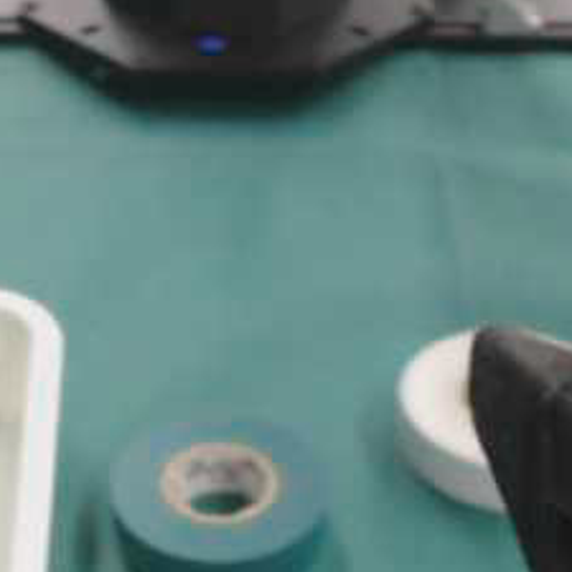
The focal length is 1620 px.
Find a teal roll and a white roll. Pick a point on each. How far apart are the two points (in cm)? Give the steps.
Teal roll: at (217, 502), depth: about 53.7 cm
White roll: at (438, 433), depth: about 54.5 cm
Offset across the image: about 7.8 cm
Depth offset = 54.5 - 53.7 = 0.8 cm
Total distance = sqrt(offset across the image^2 + depth offset^2) = sqrt(7.8^2 + 0.8^2) = 7.8 cm
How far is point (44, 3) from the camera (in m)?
0.79
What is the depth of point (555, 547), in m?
0.15
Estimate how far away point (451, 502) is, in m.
0.54
